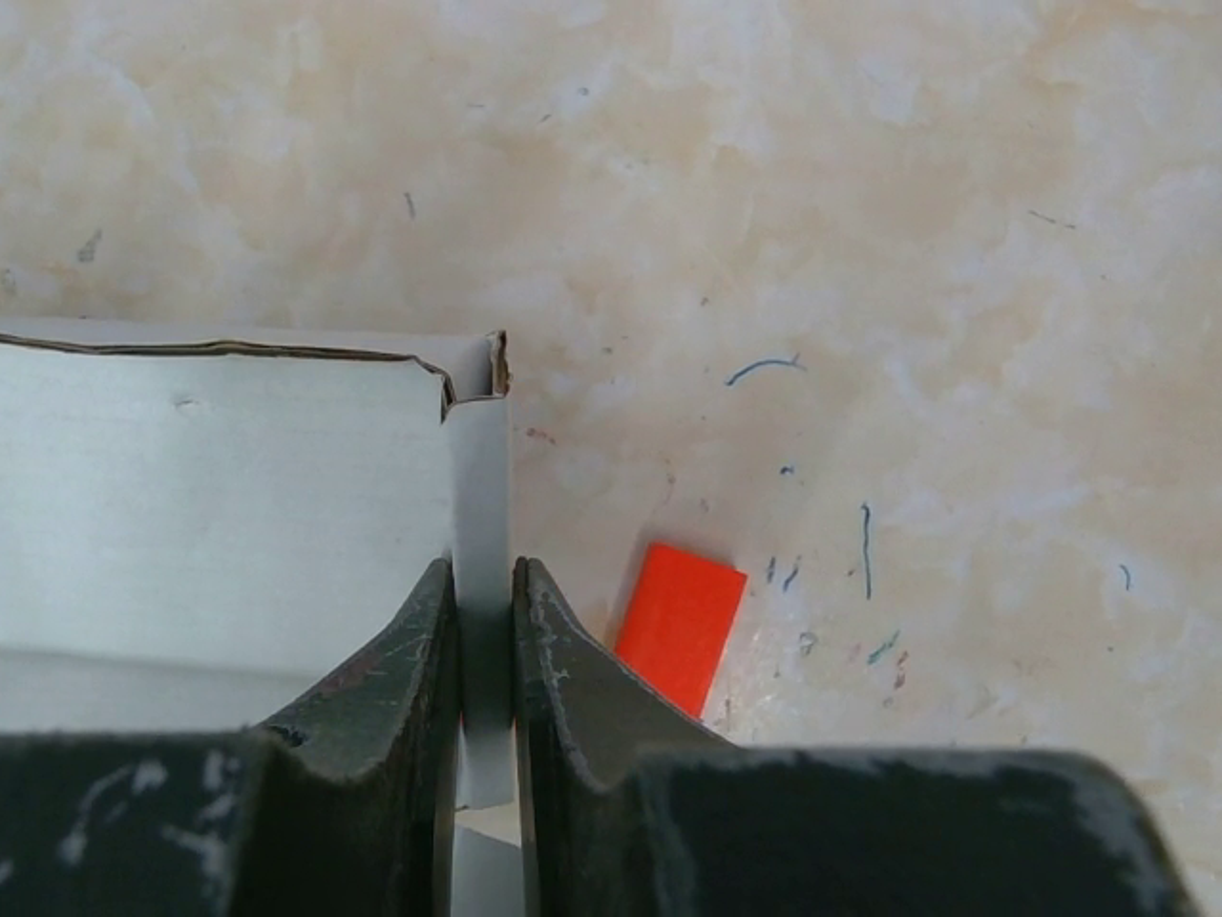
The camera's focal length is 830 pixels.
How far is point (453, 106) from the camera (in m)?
0.225
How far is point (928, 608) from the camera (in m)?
0.213
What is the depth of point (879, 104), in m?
0.219
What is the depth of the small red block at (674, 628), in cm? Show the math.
Actual size ≈ 2.6 cm
Edge pixels: (626, 612), (725, 646)
Size in pixels = √((725 − 626)² + (646 − 612)²) = 105 px
Depth = focal length × actual size / size in pixels = 830 × 2.6 / 105 = 20.6 cm
